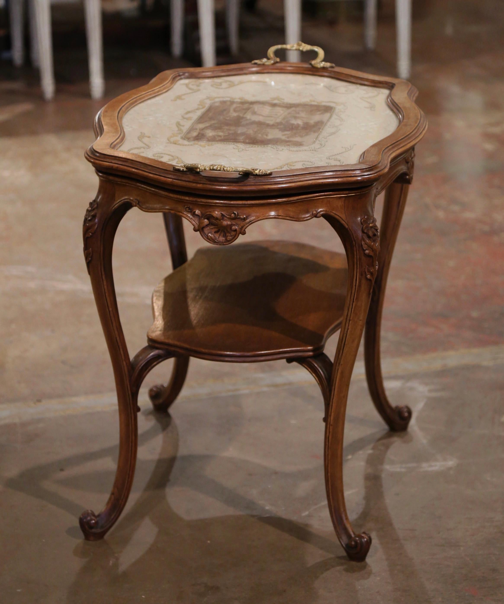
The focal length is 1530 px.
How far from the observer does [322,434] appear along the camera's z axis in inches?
156

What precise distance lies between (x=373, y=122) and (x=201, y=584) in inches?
39.3

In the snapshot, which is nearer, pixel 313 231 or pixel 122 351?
pixel 122 351

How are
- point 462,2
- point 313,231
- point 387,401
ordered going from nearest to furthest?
point 387,401 < point 313,231 < point 462,2

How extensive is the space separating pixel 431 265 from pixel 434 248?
10.0 inches

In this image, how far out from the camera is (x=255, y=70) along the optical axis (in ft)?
12.3

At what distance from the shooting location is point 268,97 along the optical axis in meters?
3.48

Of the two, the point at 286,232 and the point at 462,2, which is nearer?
the point at 286,232

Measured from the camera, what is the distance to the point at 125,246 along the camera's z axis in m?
5.87

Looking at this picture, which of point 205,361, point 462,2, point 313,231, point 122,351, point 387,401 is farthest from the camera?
point 462,2

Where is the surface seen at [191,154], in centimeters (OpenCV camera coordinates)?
(-11, -27, 279)

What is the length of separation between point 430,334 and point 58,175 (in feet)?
9.33

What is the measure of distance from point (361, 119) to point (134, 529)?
1.03 meters

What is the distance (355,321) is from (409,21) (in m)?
6.84

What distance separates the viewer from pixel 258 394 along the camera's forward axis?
4.26 metres

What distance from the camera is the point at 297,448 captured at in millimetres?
3863

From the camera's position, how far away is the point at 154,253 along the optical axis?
5.77 meters

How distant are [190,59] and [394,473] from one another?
731 cm

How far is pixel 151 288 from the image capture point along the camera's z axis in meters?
5.30

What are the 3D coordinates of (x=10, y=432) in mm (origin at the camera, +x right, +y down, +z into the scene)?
(-629, 340, 3967)

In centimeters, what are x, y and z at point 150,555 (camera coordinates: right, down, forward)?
(-21, 54, 323)

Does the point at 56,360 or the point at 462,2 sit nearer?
the point at 56,360

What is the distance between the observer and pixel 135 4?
13328mm
